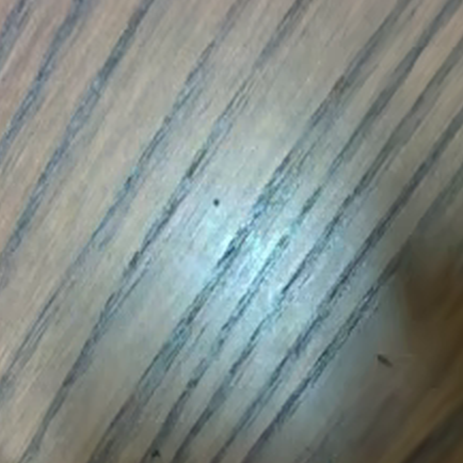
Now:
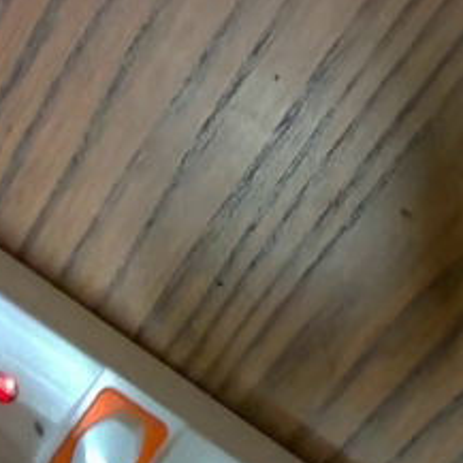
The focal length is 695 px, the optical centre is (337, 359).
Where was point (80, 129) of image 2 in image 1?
out of view
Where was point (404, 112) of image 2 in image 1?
[374, 235]
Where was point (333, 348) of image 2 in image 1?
out of view
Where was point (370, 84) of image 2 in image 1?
[330, 204]
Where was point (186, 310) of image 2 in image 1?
out of view
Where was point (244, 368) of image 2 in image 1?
out of view
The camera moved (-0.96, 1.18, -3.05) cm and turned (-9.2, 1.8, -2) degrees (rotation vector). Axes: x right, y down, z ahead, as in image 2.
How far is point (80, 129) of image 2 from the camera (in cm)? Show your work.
Match in image 1: out of view, so can't triangulate
Depth ≈ 14.0 cm
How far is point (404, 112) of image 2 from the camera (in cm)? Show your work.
Match in image 1: (374, 235)
Lens distortion: small
With the camera's turn undone = (374, 235) rotated by (9.2, -1.8, 2) degrees = (360, 117)
Disparity in x = 360 - 404 = -44 px
Pixels from centre = 360 - 337 = 23 px
Depth = (focal length · move right - pixels from centre · move ahead) / disparity = (695 · (-0.96) - 23 · (-3.05)) / (-44) = (-667.2 - (-70.15)) / (-44) = -597.05 / (-44) = 13.6 cm
